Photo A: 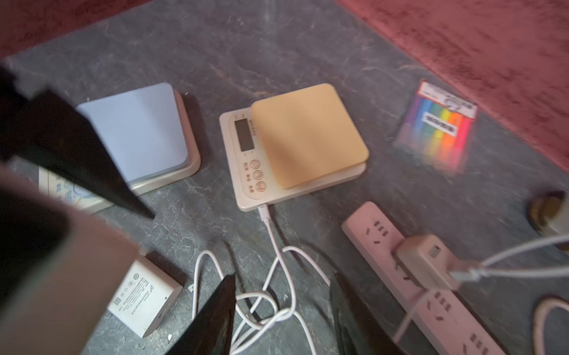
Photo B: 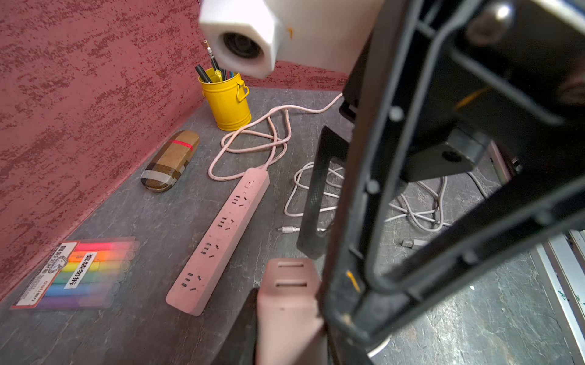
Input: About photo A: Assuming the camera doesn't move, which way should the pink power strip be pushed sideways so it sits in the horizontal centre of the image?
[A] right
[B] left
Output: [B]
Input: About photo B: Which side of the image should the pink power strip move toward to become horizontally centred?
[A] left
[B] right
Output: [B]
